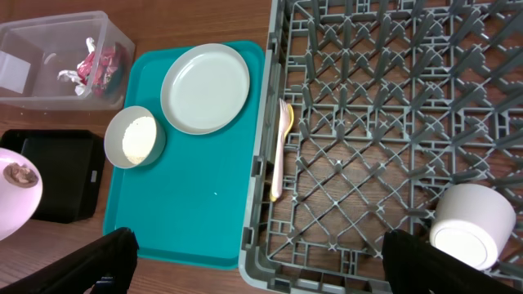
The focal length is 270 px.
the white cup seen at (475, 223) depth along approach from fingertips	13.6 centimeters.
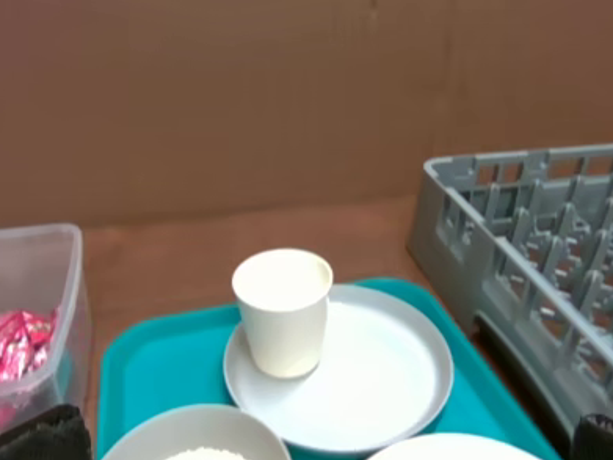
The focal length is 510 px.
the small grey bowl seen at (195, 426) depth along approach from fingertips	18.5 centimeters.
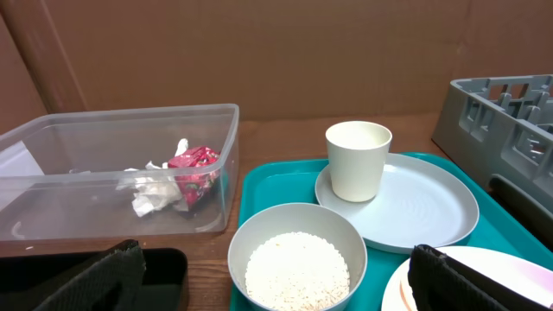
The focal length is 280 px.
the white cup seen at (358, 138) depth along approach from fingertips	26.4 centimeters.
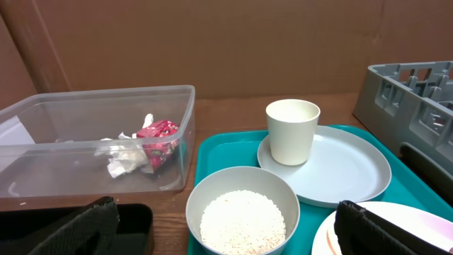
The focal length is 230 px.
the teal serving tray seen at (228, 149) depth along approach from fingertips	28.3 centimeters.
